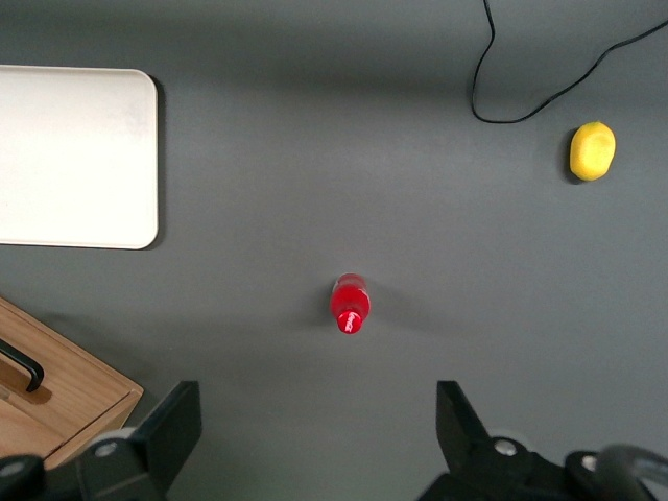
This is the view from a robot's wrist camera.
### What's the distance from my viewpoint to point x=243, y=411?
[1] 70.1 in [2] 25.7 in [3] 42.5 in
2

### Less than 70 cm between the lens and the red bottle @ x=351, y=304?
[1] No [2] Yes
2

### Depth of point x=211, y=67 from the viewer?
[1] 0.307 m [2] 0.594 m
2

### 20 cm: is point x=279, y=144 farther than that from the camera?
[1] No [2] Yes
2

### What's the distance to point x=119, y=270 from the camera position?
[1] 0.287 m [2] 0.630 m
2

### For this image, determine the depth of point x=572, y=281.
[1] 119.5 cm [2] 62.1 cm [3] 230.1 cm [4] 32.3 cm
2

